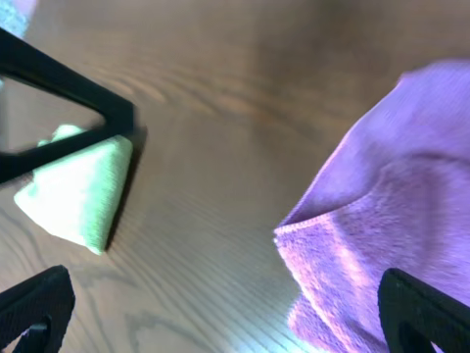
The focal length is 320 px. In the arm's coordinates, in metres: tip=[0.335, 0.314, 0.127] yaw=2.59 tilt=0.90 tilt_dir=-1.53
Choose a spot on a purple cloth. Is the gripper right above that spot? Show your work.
Purple cloth: pixel (418, 202)
Going straight down, the gripper lands at: (320, 281)
Gap right in the image: about 0.048 m
Gap up in the image: about 0.040 m
Image right, in the arm's axes = (cos(yaw), sin(yaw)) = (cos(2.59), sin(2.59)) = (-0.852, 0.524)
Image up, in the arm's axes = (-sin(yaw), cos(yaw)) = (-0.524, -0.852)
Move = gap right * image right + gap up * image up = 0.048 * (-0.852, 0.524) + 0.040 * (-0.524, -0.852) = (-0.062, -0.009) m
Goal = tip + move = (0.335, 0.314) + (-0.062, -0.009) = (0.273, 0.305) m
Length of the move = sqrt((-0.062)^2 + (-0.009)^2) = 0.063 m
Lined up (within 0.02 m)? 0.063 >= 0.02, so no
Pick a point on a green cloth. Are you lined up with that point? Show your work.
Green cloth: pixel (69, 200)
Going straight down, the gripper lands at: (320, 281)
Gap right in the image: about -0.264 m
Gap up in the image: about 0.071 m
Image right, in the arm's axes = (cos(yaw), sin(yaw)) = (cos(2.59), sin(2.59)) = (-0.852, 0.524)
Image up, in the arm's axes = (-sin(yaw), cos(yaw)) = (-0.524, -0.852)
Move = gap right * image right + gap up * image up = -0.264 * (-0.852, 0.524) + 0.071 * (-0.524, -0.852) = (0.188, -0.199) m
Goal = tip + move = (0.335, 0.314) + (0.188, -0.199) = (0.523, 0.115) m
Length of the move = sqrt(0.188^2 + (-0.199)^2) = 0.274 m
Lined up (within 0.02 m)? 0.274 >= 0.02, so no
